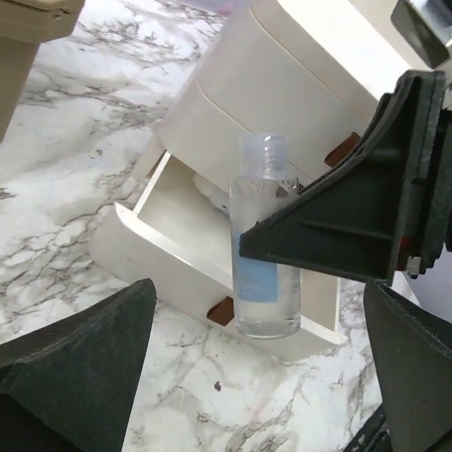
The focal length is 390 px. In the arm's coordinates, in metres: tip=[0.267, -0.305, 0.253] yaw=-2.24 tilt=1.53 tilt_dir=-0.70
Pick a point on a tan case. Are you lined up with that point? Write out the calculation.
Tan case: at (0, 31)
Where the gripper would land if lowered vertically: (76, 410)
Offset right in the image ≈ -0.136 m
Offset up in the image ≈ 0.155 m
Image right, in the arm's axes = (cos(yaw), sin(yaw)) = (cos(-2.24), sin(-2.24)) = (-0.620, -0.784)
Image up, in the arm's axes = (-sin(yaw), cos(yaw)) = (0.784, -0.620)
Move = offset right × image right + offset up × image up = -0.136 × (-0.620, -0.784) + 0.155 × (0.784, -0.620) = (0.206, 0.011) m
Target = tip + move = (0.267, -0.305) + (0.206, 0.011) = (0.473, -0.294) m
Distance to move = √(0.206² + 0.011²) = 0.206 m
Lined up (within 0.02 m)? 0.206 ≥ 0.02, so no
